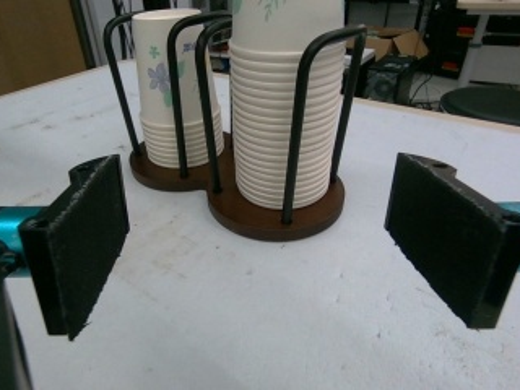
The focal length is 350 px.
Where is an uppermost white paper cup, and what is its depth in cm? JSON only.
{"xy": [275, 25], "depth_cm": 18.3}
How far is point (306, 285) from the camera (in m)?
0.207
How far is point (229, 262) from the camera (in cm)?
22.6
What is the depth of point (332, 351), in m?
0.172
